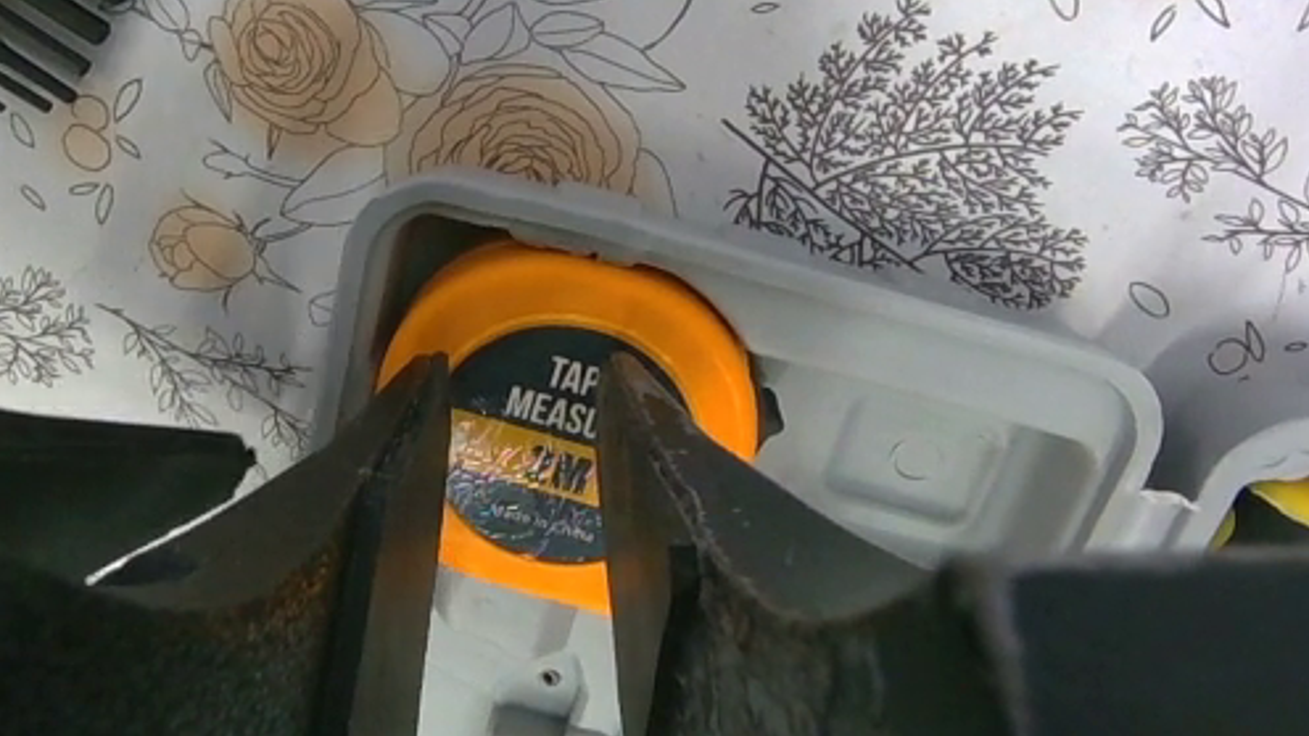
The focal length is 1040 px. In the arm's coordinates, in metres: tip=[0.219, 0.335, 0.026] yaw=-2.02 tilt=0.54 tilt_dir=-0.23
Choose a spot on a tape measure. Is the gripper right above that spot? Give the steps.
Tape measure: at (526, 320)
Spot straight below the gripper: (523, 376)
Offset right in the image ≈ 0.000 m
Offset up in the image ≈ 0.009 m
Image right, in the arm's axes = (cos(yaw), sin(yaw)) = (cos(-2.02), sin(-2.02)) = (-0.434, -0.901)
Image up, in the arm's axes = (-sin(yaw), cos(yaw)) = (0.901, -0.434)
Move = offset right × image right + offset up × image up = 0.000 × (-0.434, -0.901) + 0.009 × (0.901, -0.434) = (0.008, -0.004) m
Goal = tip + move = (0.219, 0.335) + (0.008, -0.004) = (0.227, 0.331) m
Distance to move = √(0.008² + (-0.004)²) = 0.009 m
Lined up (within 0.02 m)? 0.009 < 0.02, so yes
